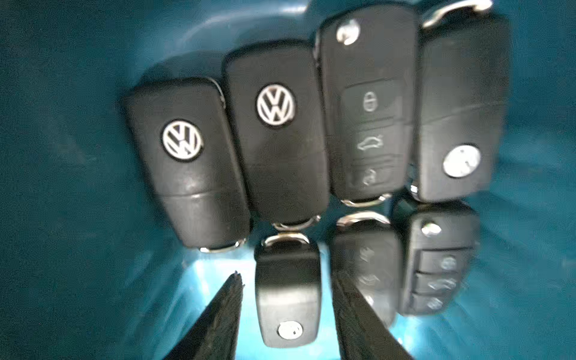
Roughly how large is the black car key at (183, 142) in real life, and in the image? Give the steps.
Physical span ≈ 6.1 cm
Opposite edges: (169, 81), (208, 251)
Apparent span = √((208 − 169)² + (251 − 81)²) = 174 px
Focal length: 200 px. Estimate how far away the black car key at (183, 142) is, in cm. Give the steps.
Depth = focal length × physical span ÷ apparent span = 200 × 6.1 ÷ 174 = 7.0 cm
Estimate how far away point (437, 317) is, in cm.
11.7
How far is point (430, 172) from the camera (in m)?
0.08
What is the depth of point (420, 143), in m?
0.07
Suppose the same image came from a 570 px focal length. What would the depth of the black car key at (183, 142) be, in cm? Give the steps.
Depth = focal length × physical span ÷ apparent span = 570 × 6.1 ÷ 174 = 20.0 cm
